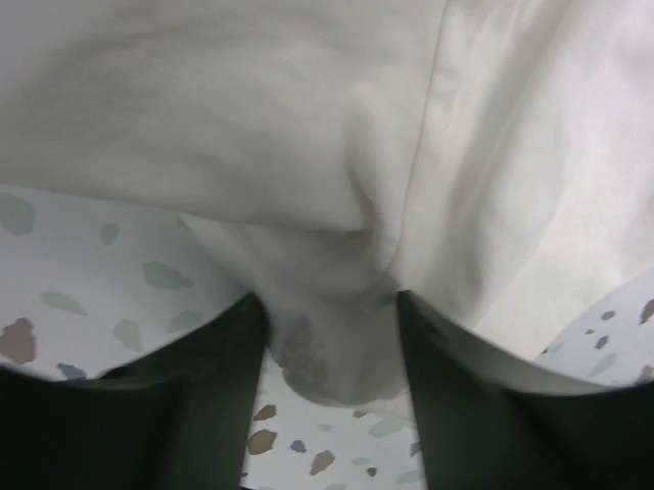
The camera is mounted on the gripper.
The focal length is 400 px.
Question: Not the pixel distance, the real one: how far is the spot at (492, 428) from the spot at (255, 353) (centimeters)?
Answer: about 8.4 centimeters

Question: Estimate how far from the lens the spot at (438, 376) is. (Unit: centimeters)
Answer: about 9.5 centimeters

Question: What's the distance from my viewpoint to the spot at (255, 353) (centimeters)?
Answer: about 13.0 centimeters

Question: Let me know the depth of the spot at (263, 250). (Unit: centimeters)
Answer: about 13.2 centimeters

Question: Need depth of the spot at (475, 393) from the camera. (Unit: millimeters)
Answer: about 70 millimeters

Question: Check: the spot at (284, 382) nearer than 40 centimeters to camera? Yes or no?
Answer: yes

